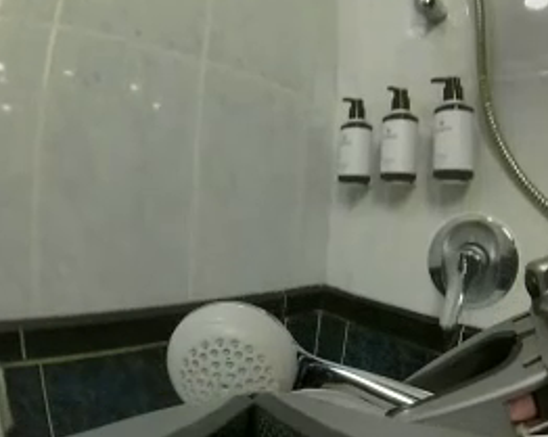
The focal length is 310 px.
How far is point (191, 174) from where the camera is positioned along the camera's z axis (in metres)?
0.487

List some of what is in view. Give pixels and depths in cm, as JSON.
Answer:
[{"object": "bottles", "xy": [396, 136], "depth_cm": 50.9}]

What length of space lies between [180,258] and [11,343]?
0.903ft

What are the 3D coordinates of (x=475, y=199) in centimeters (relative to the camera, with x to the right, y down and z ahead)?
(32.5, -3.3, 47.0)

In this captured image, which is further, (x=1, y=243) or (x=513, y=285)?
(x=513, y=285)

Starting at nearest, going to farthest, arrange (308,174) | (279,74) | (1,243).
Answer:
(1,243) < (279,74) < (308,174)

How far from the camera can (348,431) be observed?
2.93 inches

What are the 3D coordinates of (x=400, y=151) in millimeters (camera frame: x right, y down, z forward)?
(210, -112, 507)

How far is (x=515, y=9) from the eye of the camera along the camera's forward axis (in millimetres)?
401

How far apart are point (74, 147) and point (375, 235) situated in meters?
0.541

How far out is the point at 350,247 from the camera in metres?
0.667

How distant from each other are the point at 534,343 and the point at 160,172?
46.3cm

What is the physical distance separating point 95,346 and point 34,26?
0.455 metres

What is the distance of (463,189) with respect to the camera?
1.595 ft

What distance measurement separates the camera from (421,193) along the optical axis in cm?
54.5

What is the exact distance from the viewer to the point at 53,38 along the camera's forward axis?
13.24 inches

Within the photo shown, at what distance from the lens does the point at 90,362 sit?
0.396 metres
